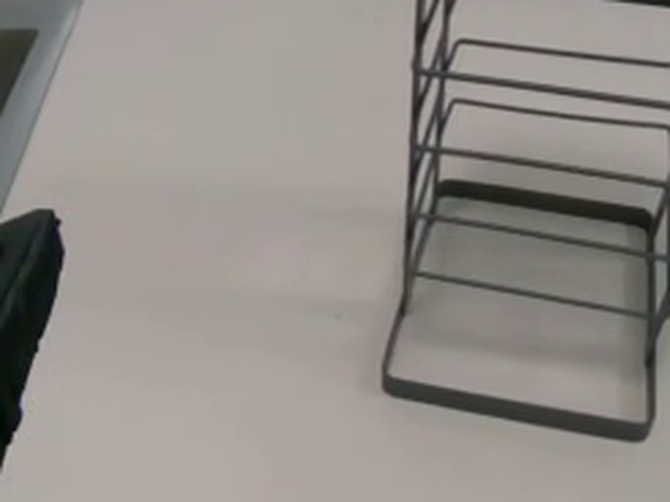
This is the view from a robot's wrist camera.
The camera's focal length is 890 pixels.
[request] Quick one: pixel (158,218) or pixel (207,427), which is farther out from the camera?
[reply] In this photo, of pixel (207,427) and pixel (158,218), the more distant one is pixel (158,218).
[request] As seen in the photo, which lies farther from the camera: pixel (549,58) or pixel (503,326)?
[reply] Depth comparison of pixel (549,58) and pixel (503,326): the farther is pixel (549,58).
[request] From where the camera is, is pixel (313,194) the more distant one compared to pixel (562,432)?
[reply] yes
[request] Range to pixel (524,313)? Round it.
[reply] The distance from the camera to pixel (524,313) is 41 centimetres.
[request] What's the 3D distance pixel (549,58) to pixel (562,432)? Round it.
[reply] The distance of pixel (549,58) from pixel (562,432) is about 31 centimetres.
